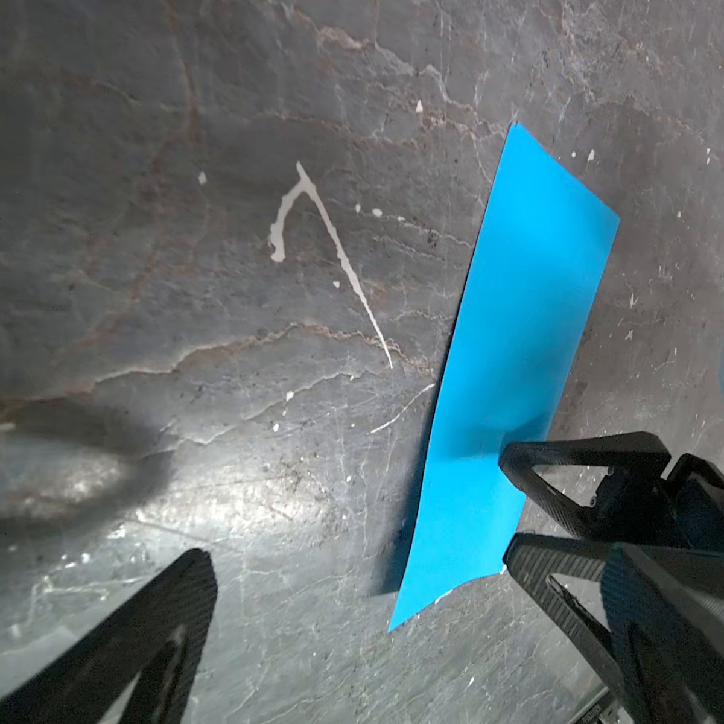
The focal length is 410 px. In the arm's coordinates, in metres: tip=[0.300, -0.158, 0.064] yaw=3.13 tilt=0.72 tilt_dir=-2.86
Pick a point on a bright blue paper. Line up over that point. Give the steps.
Bright blue paper: at (550, 227)
Going straight down, the gripper lands at: (301, 473)
Error right in the image ≈ 0.129 m
Error up in the image ≈ 0.073 m
Image right, in the arm's axes = (cos(yaw), sin(yaw)) = (cos(3.13), sin(3.13)) = (-1.000, 0.012)
Image up, in the arm's axes = (-sin(yaw), cos(yaw)) = (-0.012, -1.000)
Move = error right × image right + error up × image up = 0.129 × (-1.000, 0.012) + 0.073 × (-0.012, -1.000) = (-0.130, -0.071) m
New position = tip + move = (0.300, -0.158) + (-0.130, -0.071) = (0.170, -0.229) m
Distance to move = √((-0.130)² + (-0.071)²) = 0.148 m
Lined up to begin with (within 0.02 m)? 0.148 ≥ 0.02, so no
